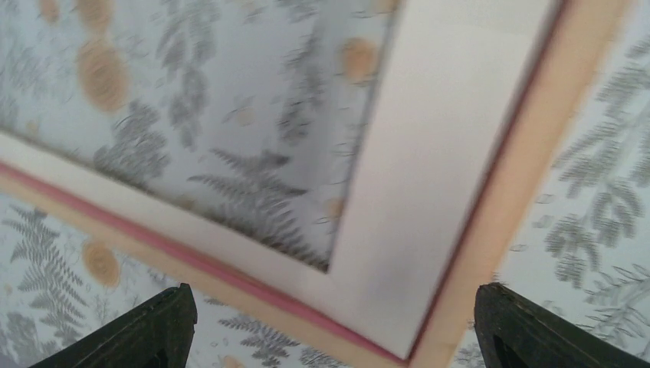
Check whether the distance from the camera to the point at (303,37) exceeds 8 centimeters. Yes.
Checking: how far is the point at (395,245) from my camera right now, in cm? ~16.6 centimeters.
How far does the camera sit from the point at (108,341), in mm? ~62 millimeters.
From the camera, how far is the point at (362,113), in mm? ~153 millimeters.
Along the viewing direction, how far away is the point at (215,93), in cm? ~17.7 centimeters.
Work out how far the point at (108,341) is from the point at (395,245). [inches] ~5.1 inches.
